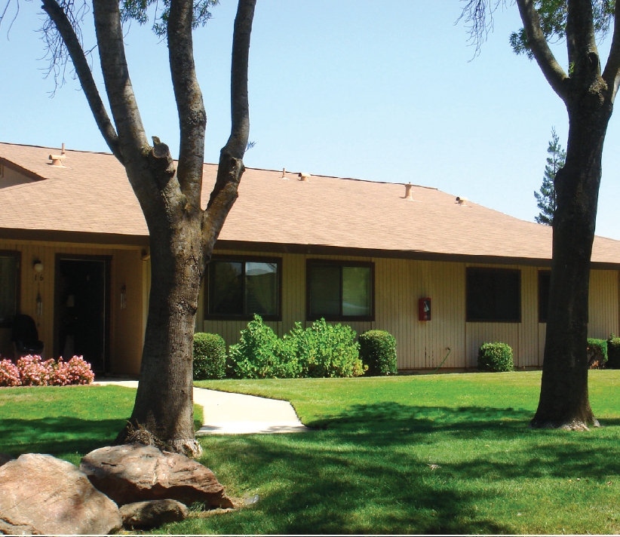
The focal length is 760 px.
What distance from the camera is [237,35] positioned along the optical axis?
773cm

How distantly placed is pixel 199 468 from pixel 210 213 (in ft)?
7.83

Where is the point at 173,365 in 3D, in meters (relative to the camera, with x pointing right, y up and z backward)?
(-1.18, -0.83, -6.55)

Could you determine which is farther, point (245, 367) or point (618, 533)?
point (245, 367)

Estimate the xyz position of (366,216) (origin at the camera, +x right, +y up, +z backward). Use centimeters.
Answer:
(151, 139, -2009)

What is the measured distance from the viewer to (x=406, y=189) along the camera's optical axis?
78.5 feet

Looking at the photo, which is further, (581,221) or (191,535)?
(581,221)

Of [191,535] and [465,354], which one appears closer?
[191,535]

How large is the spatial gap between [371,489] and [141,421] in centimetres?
212

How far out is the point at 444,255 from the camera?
17.5 meters

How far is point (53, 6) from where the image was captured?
7371 mm

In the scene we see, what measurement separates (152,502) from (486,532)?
2.34 metres

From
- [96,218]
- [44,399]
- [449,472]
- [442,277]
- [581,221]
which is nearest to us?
[449,472]

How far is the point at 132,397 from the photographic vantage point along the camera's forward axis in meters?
11.4

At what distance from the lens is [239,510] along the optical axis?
218 inches

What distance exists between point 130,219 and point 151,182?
343 inches

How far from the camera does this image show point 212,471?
20.2ft

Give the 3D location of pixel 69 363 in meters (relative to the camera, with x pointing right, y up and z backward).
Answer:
(-4.39, -1.73, -13.85)

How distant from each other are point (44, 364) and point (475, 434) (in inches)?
335

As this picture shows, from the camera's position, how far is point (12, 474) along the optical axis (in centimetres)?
521

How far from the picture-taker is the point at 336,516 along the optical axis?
516 centimetres

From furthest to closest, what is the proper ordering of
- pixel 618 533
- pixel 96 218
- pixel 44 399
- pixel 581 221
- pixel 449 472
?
pixel 96 218 > pixel 44 399 > pixel 581 221 > pixel 449 472 > pixel 618 533

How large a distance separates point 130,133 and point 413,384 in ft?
29.0
